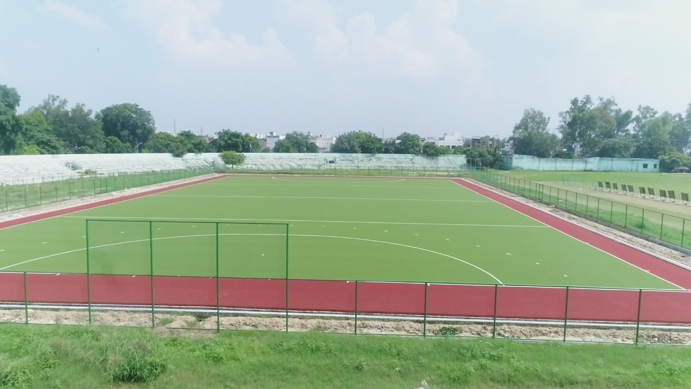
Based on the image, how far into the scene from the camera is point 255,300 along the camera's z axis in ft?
41.7

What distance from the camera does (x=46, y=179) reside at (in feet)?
164

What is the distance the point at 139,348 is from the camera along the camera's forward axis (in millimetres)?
8805

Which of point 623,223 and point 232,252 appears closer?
point 232,252

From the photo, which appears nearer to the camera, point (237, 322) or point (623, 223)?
point (237, 322)

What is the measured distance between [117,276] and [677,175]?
90.2 meters

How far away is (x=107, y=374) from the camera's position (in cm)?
840

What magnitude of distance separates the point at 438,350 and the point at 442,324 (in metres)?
1.91

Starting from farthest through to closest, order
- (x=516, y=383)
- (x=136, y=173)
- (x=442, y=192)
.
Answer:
(x=136, y=173), (x=442, y=192), (x=516, y=383)

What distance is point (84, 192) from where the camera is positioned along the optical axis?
1464 inches

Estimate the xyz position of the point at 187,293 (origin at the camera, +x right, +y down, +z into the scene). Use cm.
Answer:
(-452, 284, 1309)

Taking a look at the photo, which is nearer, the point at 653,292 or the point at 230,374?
the point at 230,374

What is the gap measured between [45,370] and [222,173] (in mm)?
65089

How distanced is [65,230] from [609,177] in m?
76.3

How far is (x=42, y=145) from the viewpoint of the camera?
246ft

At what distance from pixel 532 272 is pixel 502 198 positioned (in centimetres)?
2644

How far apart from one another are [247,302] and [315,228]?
12.1 m

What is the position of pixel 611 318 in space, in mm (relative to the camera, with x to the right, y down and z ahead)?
(6721, 3132, 11555)

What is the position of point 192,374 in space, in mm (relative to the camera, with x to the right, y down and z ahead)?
(-2880, 3388, 8602)

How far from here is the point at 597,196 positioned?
143ft

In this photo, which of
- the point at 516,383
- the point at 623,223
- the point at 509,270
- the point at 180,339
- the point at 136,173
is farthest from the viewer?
the point at 136,173

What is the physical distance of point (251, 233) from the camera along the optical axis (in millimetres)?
22281

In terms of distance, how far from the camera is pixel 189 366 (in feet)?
29.0
